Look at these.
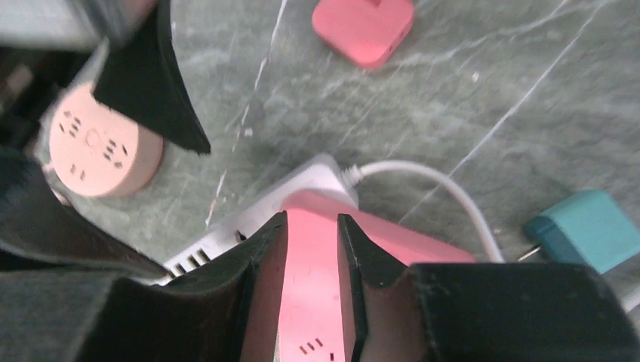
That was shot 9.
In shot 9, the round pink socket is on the left.
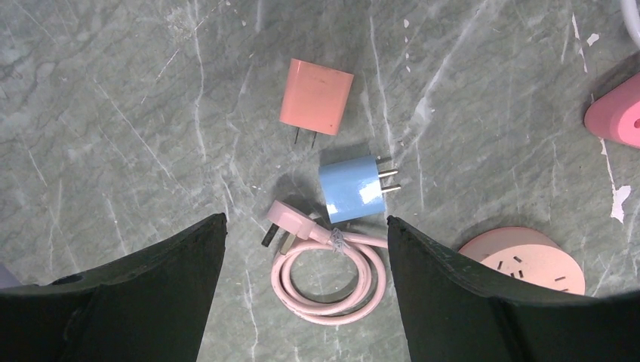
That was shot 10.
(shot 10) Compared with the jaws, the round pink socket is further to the right in the image.
